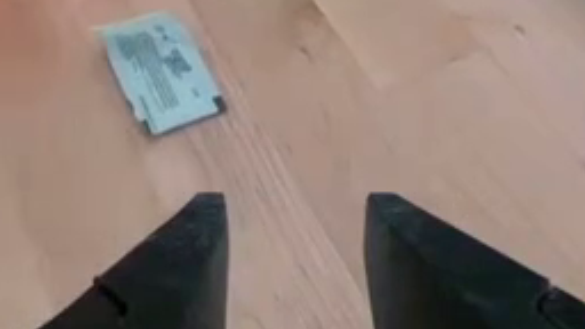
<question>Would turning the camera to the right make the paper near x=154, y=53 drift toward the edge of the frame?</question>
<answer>Yes.</answer>
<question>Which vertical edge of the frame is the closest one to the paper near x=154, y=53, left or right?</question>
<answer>Left.</answer>
